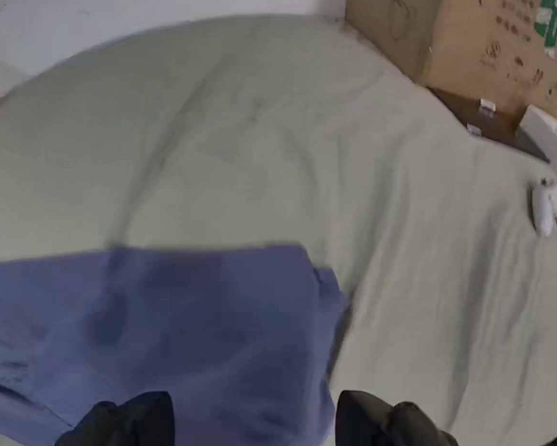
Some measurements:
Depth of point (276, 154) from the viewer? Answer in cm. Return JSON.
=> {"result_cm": 30.5}
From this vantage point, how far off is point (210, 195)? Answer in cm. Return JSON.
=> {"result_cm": 26.6}
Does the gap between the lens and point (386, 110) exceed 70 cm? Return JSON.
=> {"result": false}
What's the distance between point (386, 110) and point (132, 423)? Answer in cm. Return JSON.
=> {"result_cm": 45.7}
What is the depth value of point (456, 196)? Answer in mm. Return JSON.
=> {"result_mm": 287}
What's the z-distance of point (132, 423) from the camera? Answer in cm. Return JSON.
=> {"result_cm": 5.8}
